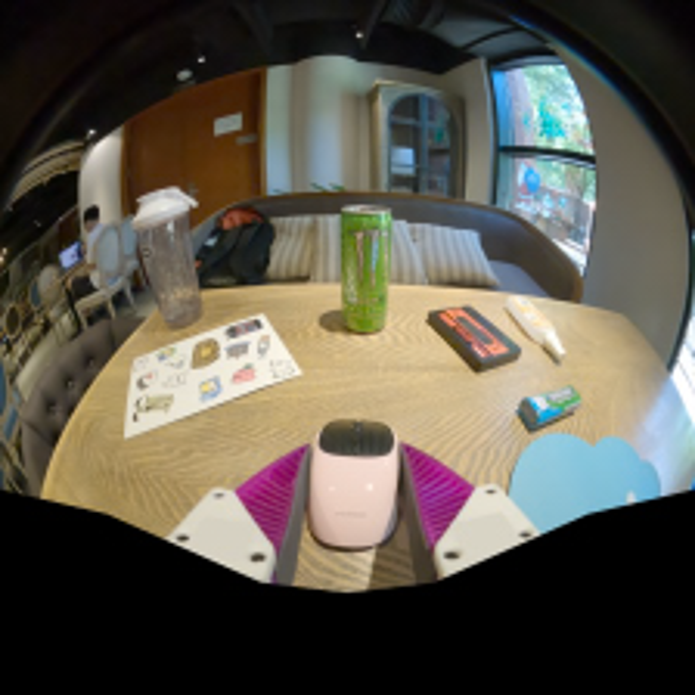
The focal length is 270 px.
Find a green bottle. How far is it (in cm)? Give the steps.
Position in the image: (364, 249)
Opposite edges: (342, 268), (389, 268)
Size in pixels = 389 - 342 = 47 px
Physical size ≈ 5.3 cm
Distance = focal length * physical size / size in pixels = 270 * 5.3 / 47 = 30.4 cm
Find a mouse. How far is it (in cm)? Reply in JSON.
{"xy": [352, 510], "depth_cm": 11.7}
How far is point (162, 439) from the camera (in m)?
0.204
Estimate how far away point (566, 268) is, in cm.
83.9
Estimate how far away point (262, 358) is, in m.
0.303
